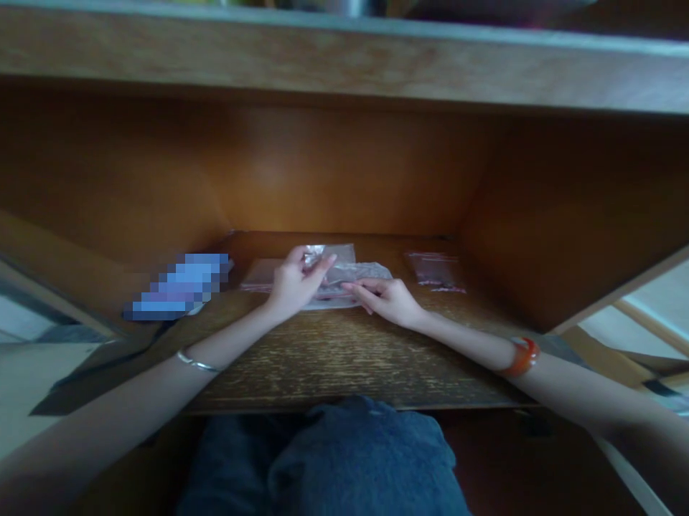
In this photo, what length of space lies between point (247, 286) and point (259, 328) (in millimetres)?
133

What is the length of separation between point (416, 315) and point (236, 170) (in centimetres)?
51.7

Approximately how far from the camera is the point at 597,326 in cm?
39.4

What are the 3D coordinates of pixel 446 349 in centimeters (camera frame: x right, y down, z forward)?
(13.4, 16.0, 29.2)

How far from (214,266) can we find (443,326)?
1.230 feet

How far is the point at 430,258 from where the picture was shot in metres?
0.444

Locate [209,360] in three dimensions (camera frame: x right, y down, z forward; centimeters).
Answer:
(-13.8, 14.0, 24.1)

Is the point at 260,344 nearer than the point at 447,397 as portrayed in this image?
No

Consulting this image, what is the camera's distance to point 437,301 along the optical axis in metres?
0.370

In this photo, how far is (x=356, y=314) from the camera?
1.127 ft

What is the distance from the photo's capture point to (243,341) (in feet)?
0.860

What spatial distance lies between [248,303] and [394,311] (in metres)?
0.223

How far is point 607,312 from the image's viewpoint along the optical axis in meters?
0.387

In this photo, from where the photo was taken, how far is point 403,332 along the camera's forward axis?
316mm

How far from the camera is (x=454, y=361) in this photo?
10.92 inches

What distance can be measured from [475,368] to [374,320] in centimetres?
14.3

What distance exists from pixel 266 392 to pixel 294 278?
0.165 meters

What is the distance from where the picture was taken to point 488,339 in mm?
256

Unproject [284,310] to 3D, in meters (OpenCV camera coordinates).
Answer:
(-0.074, 0.087, 0.287)
